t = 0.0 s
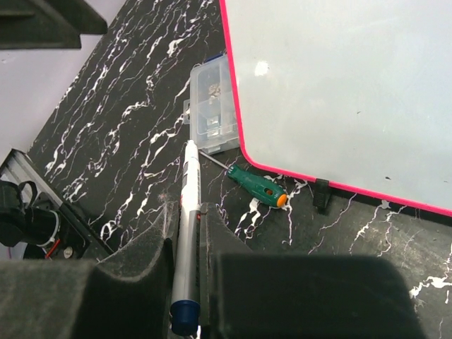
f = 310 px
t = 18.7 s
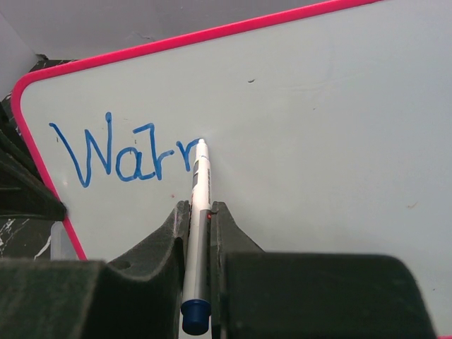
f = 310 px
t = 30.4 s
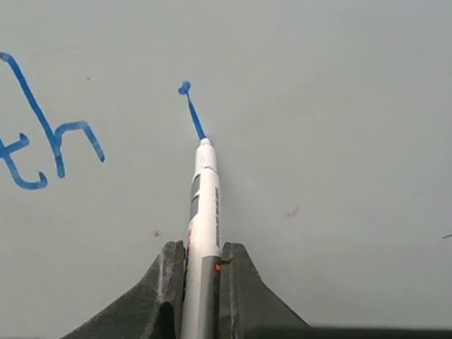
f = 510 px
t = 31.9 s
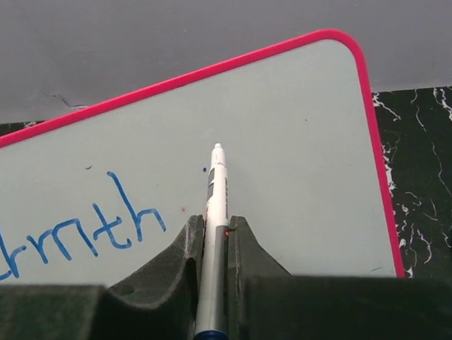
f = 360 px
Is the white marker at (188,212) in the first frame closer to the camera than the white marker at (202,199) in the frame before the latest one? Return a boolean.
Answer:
True
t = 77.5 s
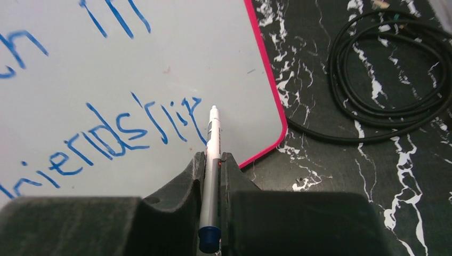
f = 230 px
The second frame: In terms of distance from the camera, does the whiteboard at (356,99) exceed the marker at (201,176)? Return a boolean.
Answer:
True
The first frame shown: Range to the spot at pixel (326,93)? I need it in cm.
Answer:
Approx. 27.3 cm
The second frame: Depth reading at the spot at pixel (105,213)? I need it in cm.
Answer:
Approx. 22.5 cm
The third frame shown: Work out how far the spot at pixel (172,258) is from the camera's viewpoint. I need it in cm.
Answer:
Approx. 12.6 cm
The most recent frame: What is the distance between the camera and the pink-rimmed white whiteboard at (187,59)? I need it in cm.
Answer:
Approx. 18.6 cm
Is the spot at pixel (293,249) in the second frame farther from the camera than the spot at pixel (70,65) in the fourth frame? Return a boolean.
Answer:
False
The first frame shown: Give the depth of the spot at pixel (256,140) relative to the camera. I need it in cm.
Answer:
Approx. 35.6 cm
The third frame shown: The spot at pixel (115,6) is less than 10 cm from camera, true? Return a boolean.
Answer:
False
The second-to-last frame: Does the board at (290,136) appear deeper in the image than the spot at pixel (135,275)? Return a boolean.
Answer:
True
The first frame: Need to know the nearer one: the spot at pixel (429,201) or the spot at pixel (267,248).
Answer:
The spot at pixel (429,201)
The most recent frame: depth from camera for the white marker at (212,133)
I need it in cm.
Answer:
Approx. 16.9 cm
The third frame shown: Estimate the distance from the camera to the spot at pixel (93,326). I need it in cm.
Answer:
Approx. 8.5 cm
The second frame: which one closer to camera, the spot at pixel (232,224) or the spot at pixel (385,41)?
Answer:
The spot at pixel (232,224)
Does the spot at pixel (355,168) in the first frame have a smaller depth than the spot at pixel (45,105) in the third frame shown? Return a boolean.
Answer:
False
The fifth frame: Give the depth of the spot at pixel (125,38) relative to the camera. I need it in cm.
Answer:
Approx. 16.5 cm
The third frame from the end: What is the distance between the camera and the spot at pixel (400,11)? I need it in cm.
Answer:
Approx. 19.1 cm
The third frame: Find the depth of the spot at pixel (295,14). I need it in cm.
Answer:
Approx. 18.9 cm
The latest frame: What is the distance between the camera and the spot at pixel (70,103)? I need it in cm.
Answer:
Approx. 17.6 cm
